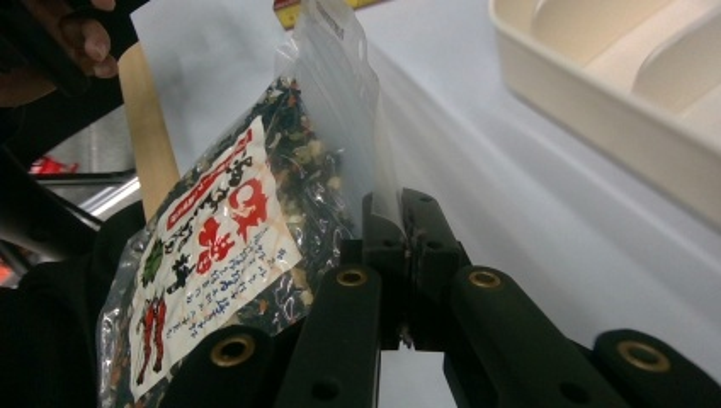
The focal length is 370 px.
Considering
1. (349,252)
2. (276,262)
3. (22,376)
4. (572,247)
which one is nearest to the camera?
(349,252)

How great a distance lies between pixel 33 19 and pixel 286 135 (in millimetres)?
207

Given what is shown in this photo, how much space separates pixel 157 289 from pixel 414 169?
15.0cm

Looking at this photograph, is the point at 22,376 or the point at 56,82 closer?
the point at 22,376

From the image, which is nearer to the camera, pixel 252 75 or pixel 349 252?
pixel 349 252

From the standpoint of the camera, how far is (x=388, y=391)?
16.2 cm

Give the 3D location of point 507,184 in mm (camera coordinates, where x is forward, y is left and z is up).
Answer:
(189, -76, 10)

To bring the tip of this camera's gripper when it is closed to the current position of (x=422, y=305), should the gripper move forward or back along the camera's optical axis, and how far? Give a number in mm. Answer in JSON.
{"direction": "back", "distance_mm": 31}

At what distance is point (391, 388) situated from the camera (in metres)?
0.162

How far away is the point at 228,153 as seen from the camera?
0.649 ft

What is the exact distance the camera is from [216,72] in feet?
1.074

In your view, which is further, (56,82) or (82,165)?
(82,165)

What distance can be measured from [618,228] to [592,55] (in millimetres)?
99

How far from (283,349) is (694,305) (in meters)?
0.162

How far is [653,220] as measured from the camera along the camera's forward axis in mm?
159

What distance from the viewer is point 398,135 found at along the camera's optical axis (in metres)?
0.227

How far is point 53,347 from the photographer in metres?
0.249

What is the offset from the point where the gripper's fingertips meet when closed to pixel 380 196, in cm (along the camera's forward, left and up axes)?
(0.1, 0.3, 0.9)

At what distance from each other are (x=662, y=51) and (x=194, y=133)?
292 mm

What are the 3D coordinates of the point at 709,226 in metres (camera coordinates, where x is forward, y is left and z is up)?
(0.151, -0.143, -0.010)

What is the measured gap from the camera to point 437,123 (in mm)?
221

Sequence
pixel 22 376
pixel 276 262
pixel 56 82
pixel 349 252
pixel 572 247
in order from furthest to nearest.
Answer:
pixel 56 82, pixel 22 376, pixel 572 247, pixel 276 262, pixel 349 252

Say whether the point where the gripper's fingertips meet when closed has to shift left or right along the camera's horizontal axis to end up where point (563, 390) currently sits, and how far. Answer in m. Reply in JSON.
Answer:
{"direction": "right", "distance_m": 0.018}

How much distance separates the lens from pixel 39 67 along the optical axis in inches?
9.64

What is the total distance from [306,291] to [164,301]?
3.84 inches

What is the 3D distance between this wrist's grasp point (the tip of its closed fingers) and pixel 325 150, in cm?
5.7

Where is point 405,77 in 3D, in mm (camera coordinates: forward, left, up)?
(249, -31, 85)
